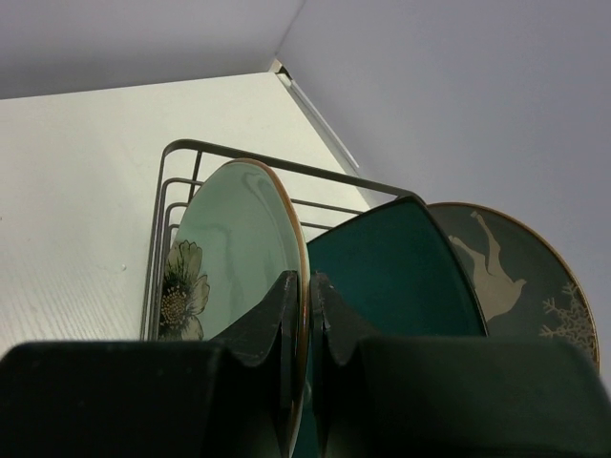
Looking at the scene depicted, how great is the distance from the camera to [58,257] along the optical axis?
297 millimetres

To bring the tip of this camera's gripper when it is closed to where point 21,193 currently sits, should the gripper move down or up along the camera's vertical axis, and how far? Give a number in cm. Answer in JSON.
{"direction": "up", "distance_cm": 4.9}

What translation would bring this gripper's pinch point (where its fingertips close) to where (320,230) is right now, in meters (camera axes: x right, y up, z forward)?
(0.020, 0.017, 0.274)

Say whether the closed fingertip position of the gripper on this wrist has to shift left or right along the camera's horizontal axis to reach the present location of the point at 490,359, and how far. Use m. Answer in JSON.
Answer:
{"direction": "right", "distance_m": 0.016}

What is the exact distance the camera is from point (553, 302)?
0.24 metres

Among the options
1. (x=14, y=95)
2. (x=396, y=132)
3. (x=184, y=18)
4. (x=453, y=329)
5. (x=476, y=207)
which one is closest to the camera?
(x=453, y=329)

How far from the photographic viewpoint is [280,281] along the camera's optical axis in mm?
130

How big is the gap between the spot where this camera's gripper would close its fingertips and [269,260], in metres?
0.03

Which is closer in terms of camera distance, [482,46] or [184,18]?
[482,46]

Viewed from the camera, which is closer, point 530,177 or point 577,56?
point 577,56

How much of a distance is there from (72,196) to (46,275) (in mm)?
75

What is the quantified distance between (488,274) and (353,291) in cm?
10.4

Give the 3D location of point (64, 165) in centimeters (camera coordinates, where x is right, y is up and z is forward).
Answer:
(-21.4, 5.6, 33.5)

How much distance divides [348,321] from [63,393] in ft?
0.23

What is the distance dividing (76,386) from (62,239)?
32.5cm

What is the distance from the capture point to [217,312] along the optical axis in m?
0.22

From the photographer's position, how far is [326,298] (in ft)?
0.36

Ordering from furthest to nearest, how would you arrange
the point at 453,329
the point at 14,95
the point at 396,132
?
the point at 396,132, the point at 14,95, the point at 453,329

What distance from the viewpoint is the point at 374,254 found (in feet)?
0.85

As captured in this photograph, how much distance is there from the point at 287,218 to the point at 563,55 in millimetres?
329

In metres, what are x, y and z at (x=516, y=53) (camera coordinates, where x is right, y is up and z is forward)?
(0.204, 0.165, 0.354)

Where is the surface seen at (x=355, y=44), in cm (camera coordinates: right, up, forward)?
(6.8, 23.3, 47.6)

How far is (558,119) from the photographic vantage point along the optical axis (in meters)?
0.35

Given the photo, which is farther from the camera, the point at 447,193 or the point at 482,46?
the point at 447,193

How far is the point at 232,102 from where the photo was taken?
1.561 ft

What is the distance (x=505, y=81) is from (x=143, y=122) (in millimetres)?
372

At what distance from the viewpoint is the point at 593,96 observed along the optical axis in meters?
0.32
